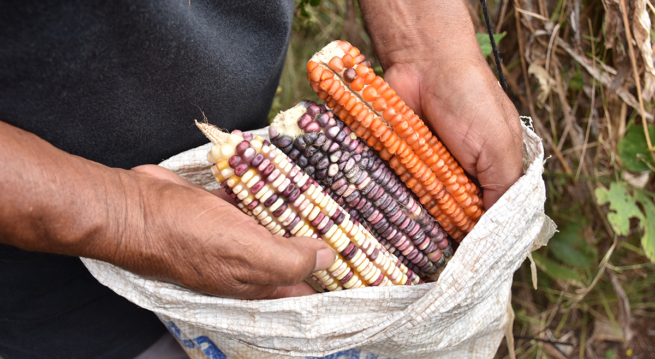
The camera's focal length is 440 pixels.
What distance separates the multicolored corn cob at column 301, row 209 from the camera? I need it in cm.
In camera coordinates, the multicolored corn cob at column 301, row 209 has a depth of 25.8 cm.

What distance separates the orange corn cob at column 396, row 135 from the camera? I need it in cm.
In camera coordinates, the orange corn cob at column 396, row 135 has a depth of 27.7 cm.

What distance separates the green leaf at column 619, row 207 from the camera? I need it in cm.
In camera coordinates, the green leaf at column 619, row 207 has a depth of 40.4 cm.

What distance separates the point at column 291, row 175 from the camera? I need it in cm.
In camera coordinates, the point at column 291, row 175 has a depth of 25.2 cm.

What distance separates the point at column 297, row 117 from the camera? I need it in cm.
In camera coordinates, the point at column 297, row 117 has a depth of 26.3 cm.

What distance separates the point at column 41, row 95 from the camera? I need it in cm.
In camera coordinates, the point at column 41, row 95 has a depth of 21.1 cm.

